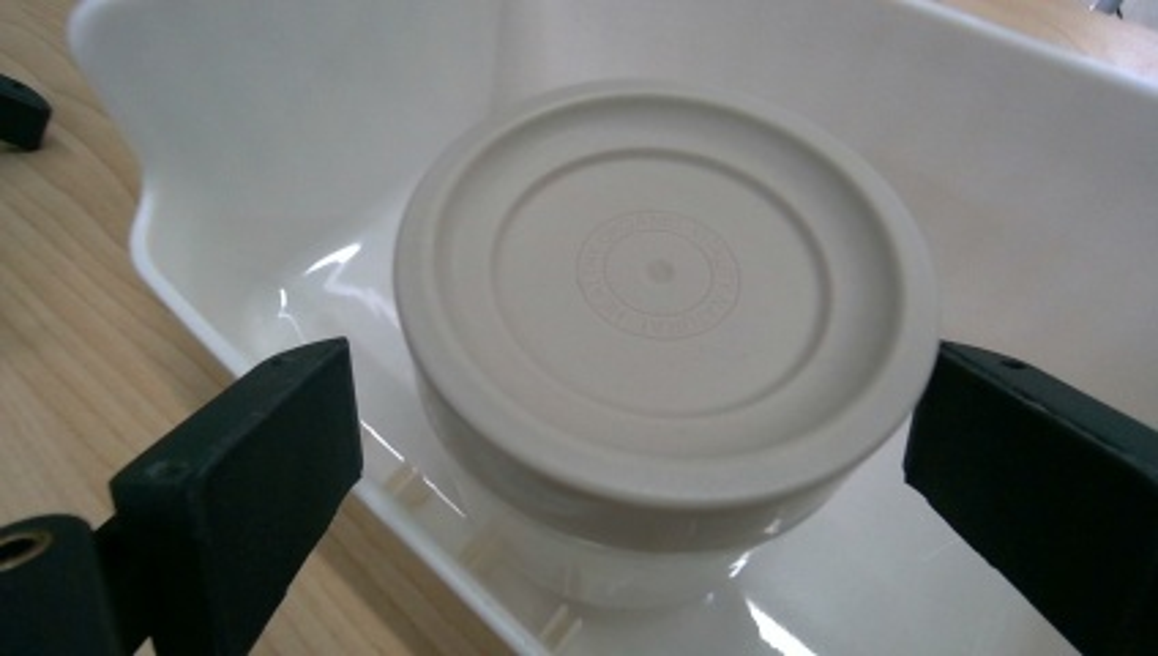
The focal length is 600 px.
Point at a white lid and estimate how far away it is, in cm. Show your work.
Pixel: (665, 274)
Endpoints: (403, 236), (933, 359)
Size in the image = sqrt((933 - 403)**2 + (359 - 236)**2) = 544 px
Physical size ~ 7.5 cm
Depth = focal length * physical size / size in the image = 600 * 7.5 / 544 = 8.3 cm
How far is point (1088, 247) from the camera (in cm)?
13.0
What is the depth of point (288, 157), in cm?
16.8
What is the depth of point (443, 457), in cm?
16.2
